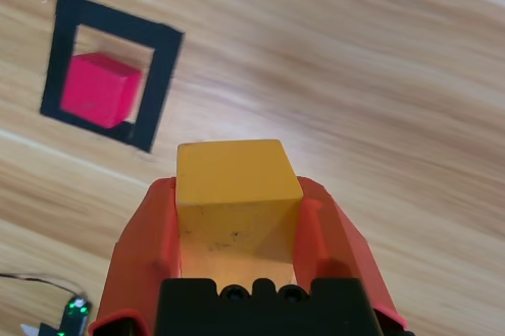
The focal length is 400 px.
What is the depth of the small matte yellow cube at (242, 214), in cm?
12.8
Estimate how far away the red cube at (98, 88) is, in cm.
29.3
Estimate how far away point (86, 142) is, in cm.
34.0
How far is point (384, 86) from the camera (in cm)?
28.7
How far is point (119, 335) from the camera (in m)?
0.086
